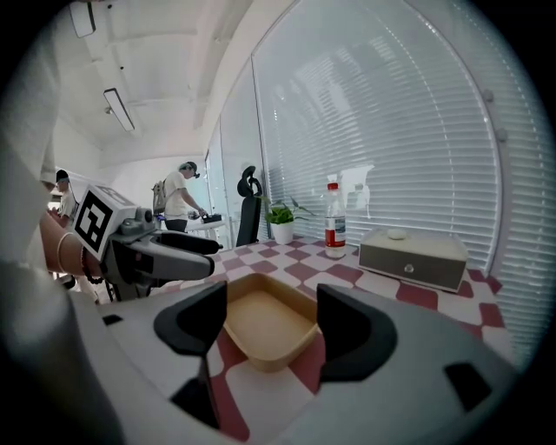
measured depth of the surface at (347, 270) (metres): 0.296
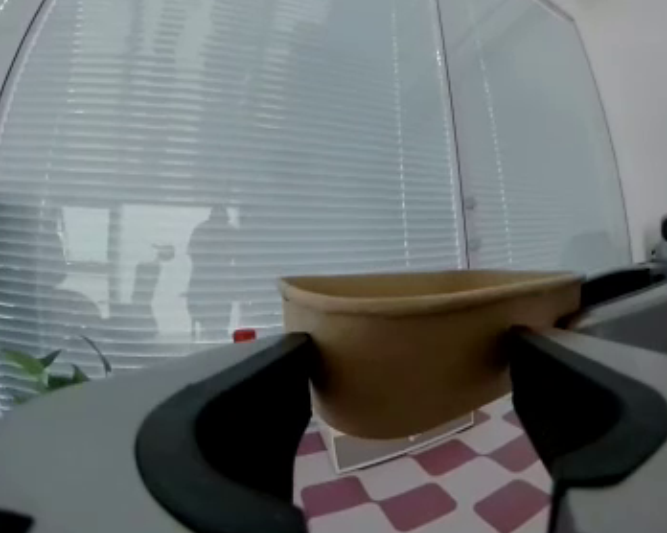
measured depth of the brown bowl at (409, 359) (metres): 0.083
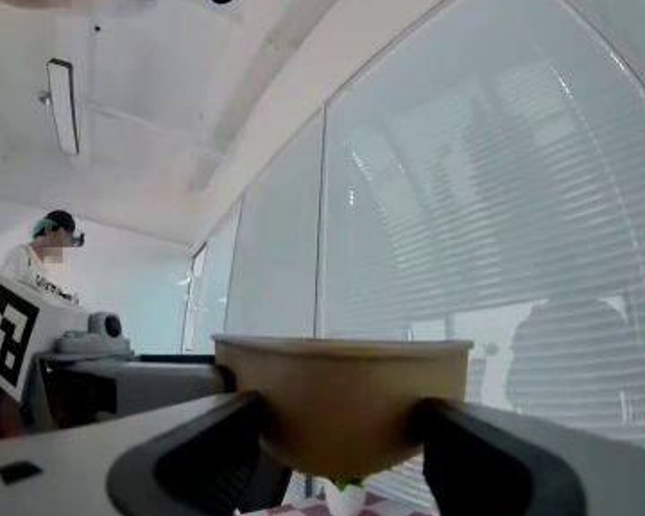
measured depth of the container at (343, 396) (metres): 0.077
